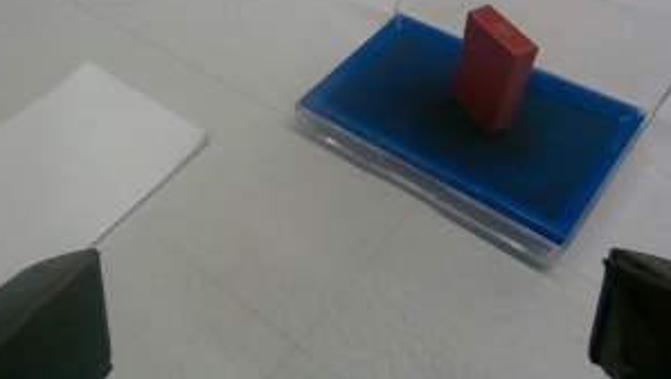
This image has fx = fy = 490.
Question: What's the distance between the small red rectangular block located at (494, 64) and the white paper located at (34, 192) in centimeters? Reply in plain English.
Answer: The straight-line distance between the small red rectangular block located at (494, 64) and the white paper located at (34, 192) is 22.0 centimeters.

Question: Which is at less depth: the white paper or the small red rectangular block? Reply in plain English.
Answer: Of the white paper and the small red rectangular block, the camera is closer to the small red rectangular block.

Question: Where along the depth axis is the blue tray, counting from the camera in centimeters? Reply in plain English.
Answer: The distance between the lens and the blue tray is 20.5 centimeters.

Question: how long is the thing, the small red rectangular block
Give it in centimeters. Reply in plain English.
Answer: The length of the small red rectangular block is about 4.3 centimeters.

